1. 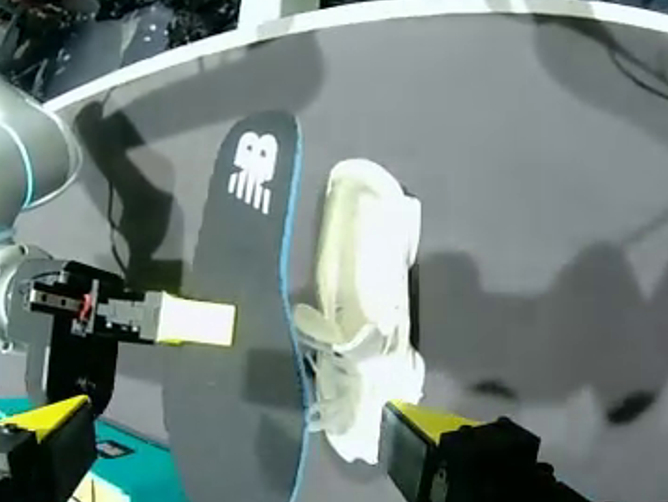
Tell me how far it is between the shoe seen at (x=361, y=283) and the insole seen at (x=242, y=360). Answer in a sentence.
A straight line from the shoe seen at (x=361, y=283) to the insole seen at (x=242, y=360) would be 17.1 centimetres long.
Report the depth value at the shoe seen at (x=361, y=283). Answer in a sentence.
The photo places the shoe seen at (x=361, y=283) at a depth of 34.9 centimetres.
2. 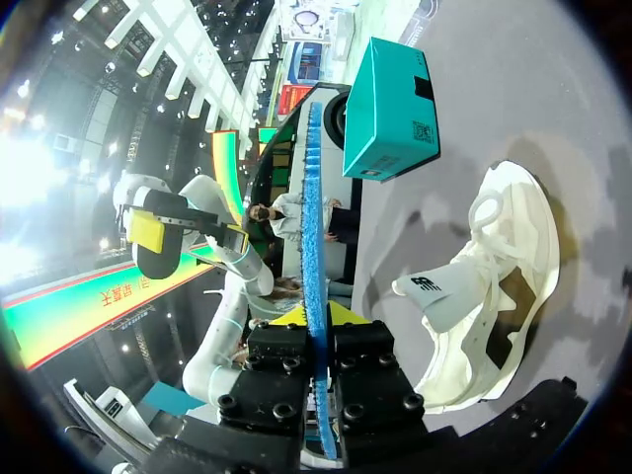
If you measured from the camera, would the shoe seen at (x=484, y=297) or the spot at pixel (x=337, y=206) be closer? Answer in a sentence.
Comparing how far the shoe seen at (x=484, y=297) and the spot at pixel (x=337, y=206) are from the camera, the nearer is the shoe seen at (x=484, y=297).
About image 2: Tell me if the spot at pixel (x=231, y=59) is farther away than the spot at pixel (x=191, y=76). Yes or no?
yes
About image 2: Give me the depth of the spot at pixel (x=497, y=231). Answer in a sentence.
Relative to the camera, the spot at pixel (x=497, y=231) sits at a depth of 14.3 centimetres.
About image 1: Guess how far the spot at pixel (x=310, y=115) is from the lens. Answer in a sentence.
The spot at pixel (x=310, y=115) sits 49.3 centimetres from the camera.
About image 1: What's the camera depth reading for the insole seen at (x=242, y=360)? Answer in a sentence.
From the lens, the insole seen at (x=242, y=360) is about 19.6 centimetres away.
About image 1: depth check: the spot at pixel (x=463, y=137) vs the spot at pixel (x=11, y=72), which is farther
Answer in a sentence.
Comparing the spot at pixel (x=463, y=137) with the spot at pixel (x=11, y=72), the object at greater depth is the spot at pixel (x=11, y=72).
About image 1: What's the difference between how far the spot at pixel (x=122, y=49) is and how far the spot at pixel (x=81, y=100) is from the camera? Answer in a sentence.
The spot at pixel (x=122, y=49) sits deeper in the scene than the spot at pixel (x=81, y=100), by 112.6 centimetres.
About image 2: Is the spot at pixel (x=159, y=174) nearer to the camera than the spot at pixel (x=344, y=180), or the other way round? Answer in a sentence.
Between the spot at pixel (x=159, y=174) and the spot at pixel (x=344, y=180), the nearer to the camera turns out to be the spot at pixel (x=344, y=180).
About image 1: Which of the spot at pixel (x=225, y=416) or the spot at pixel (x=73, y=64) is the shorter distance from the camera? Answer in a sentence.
The spot at pixel (x=225, y=416) and the spot at pixel (x=73, y=64) differ in depth, and the closer of them is the spot at pixel (x=225, y=416).
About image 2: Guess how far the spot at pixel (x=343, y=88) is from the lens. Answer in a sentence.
Along the camera's viewing axis, the spot at pixel (x=343, y=88) is 261.2 centimetres out.
